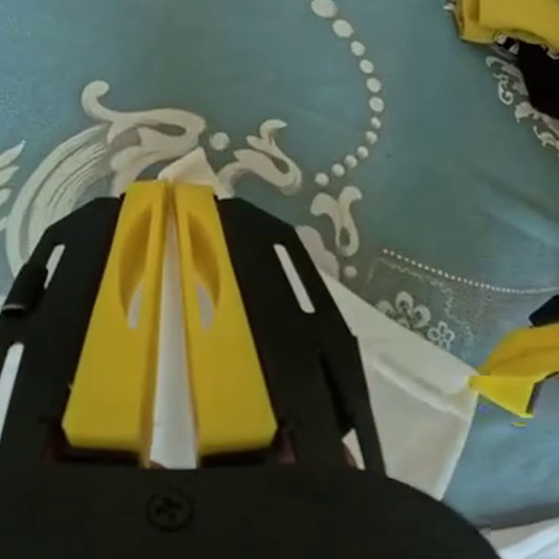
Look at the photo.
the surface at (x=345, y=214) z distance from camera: 30 centimeters
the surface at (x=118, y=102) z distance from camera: 26 centimeters
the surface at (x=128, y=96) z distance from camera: 26 centimeters
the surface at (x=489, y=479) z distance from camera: 32 centimeters
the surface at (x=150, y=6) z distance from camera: 28 centimeters
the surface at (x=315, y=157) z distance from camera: 30 centimeters
